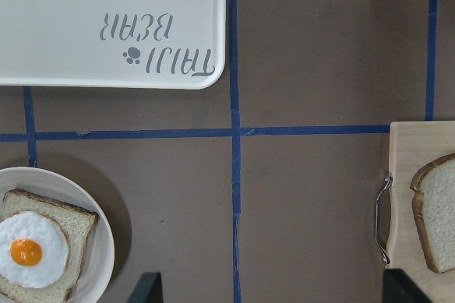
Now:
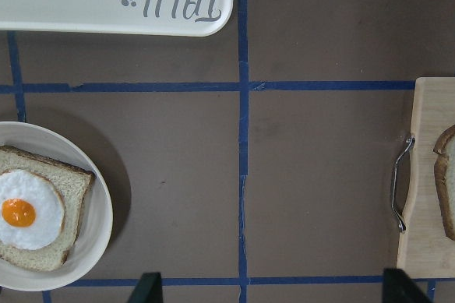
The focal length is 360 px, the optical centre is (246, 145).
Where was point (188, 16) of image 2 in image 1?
[185, 72]
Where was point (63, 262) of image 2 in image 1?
[66, 300]
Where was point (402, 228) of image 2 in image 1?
[386, 261]
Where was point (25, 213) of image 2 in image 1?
[32, 253]
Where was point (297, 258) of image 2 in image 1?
[289, 292]
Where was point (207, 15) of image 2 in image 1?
[202, 71]
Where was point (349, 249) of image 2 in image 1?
[338, 283]
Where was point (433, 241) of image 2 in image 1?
[416, 274]
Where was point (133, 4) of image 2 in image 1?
[137, 62]
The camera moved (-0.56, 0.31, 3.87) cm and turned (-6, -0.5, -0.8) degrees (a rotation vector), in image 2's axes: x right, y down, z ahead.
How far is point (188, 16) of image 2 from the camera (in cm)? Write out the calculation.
In image 1: (185, 72)
Lens distortion: small
Corrected for the turn = (185, 72) rotated by (6, 0.5, 0.8) degrees = (188, 31)
Disparity in y = 31 - 16 = 15 px
Pixels from centre = 31 - 145 = -114 px
Depth = (focal length × move down - pixels from centre × move ahead) / disparity = (360 × 0.31 - (-114) × 3.87) / 15 = (111.6 - (-441.18)) / 15 = 552.78 / 15 = 36.9 cm
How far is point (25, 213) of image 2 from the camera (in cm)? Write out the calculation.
In image 1: (32, 253)
Lens distortion: small
Corrected for the turn = (32, 253) rotated by (6, 0.5, 0.8) degrees = (40, 210)
Disparity in x = 40 - 25 = 15 px
Pixels from centre = 40 - 246 = -206 px
Depth = (focal length × move right - pixels from centre × move ahead) / disparity = (360 × (-0.56) - (-206) × 3.87) / 15 = (-201.6 - (-797.22)) / 15 = 595.62 / 15 = 39.7 cm
